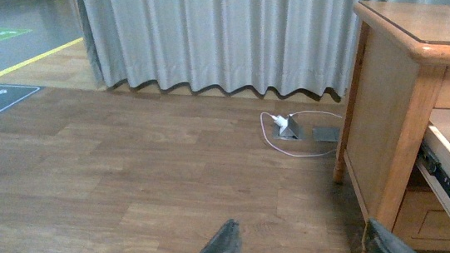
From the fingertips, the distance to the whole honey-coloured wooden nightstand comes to 17.7 in.
